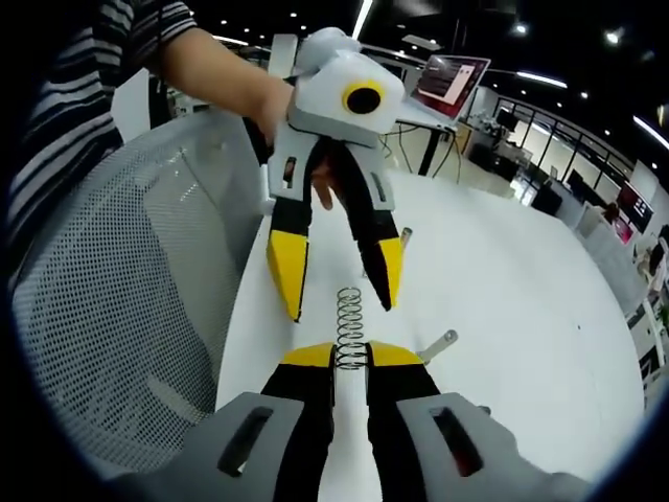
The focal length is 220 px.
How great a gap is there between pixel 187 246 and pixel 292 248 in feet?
0.508

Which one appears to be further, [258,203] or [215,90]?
[258,203]

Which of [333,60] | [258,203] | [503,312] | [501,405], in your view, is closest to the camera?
[333,60]

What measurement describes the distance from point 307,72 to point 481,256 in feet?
1.209

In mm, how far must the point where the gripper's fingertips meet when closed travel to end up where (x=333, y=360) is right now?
35

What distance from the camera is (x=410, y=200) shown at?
43.3 cm

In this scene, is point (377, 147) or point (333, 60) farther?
point (377, 147)

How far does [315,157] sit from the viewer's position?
0.156 m

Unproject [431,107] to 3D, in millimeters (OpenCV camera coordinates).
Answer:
(276, -440, 550)

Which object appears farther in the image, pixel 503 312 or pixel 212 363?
pixel 503 312

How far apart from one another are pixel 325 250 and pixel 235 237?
12.2 cm

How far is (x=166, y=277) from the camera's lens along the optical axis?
162 mm

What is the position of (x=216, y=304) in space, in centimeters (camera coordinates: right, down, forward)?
(-14.1, 6.3, 21.5)

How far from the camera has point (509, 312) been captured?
248 mm

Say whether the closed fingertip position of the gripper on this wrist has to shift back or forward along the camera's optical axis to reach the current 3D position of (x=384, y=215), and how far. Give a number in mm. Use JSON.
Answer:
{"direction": "forward", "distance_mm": 29}

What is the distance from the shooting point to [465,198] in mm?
513

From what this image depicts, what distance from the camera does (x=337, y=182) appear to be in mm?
179

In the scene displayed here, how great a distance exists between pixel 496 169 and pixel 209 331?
204.48 inches

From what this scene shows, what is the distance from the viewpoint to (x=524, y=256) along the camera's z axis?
365mm

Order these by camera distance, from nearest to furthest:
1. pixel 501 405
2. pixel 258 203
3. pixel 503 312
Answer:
pixel 501 405 → pixel 503 312 → pixel 258 203

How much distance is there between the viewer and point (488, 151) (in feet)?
11.839

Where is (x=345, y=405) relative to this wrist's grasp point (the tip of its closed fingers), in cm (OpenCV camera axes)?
(-0.2, 6.9, 2.7)

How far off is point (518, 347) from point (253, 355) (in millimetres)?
320

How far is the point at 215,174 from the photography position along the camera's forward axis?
24.2 cm

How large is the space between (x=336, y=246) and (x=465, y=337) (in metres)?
0.202

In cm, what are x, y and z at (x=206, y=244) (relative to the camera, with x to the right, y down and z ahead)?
(-15.7, -0.5, 22.1)

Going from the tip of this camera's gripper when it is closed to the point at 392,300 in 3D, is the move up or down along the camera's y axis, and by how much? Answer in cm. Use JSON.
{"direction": "up", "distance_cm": 2.7}
